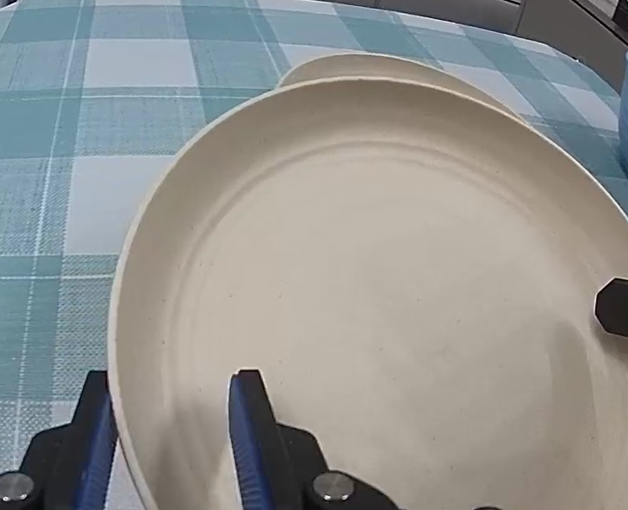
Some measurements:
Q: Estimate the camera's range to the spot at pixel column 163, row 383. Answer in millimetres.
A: 134 millimetres
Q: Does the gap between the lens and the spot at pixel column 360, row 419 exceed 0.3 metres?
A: no
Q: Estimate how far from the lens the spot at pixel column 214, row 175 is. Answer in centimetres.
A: 16.5 centimetres
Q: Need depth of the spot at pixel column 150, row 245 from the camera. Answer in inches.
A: 5.5 inches
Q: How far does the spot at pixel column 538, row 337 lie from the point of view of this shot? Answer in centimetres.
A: 17.3 centimetres
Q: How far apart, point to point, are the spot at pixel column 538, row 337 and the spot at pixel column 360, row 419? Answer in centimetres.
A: 7.4 centimetres
